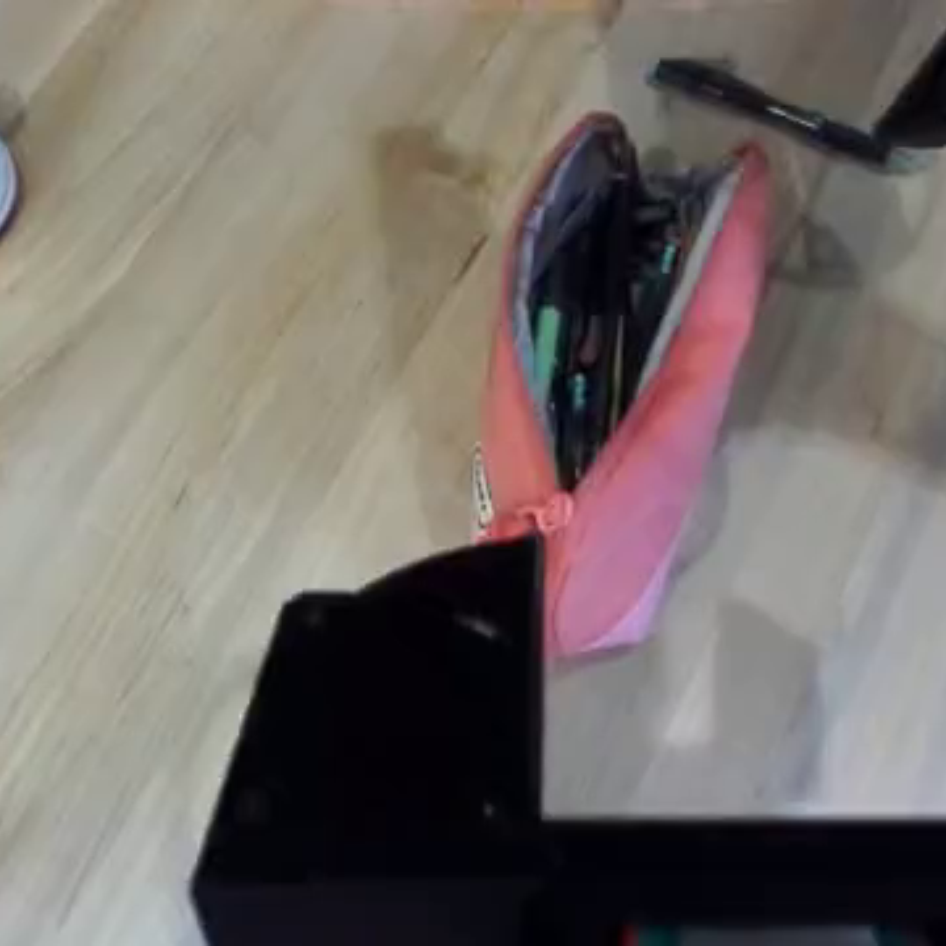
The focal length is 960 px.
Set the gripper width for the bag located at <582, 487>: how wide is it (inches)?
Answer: 3.7 inches
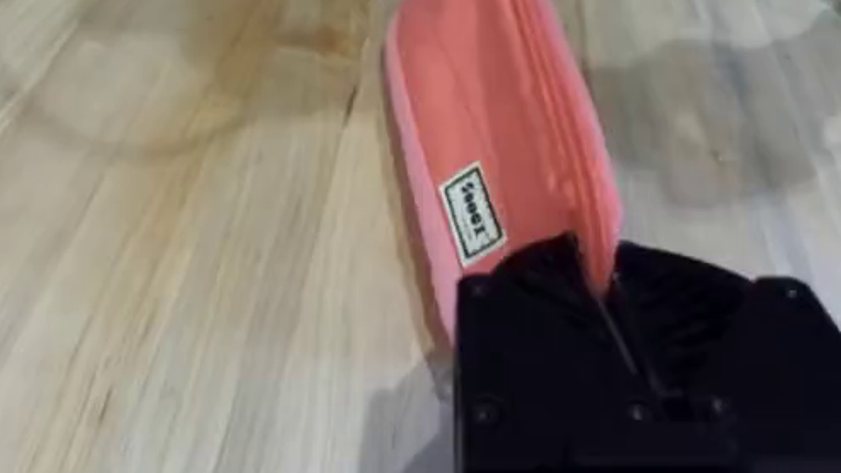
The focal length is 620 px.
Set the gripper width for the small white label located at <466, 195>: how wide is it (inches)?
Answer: 0.7 inches
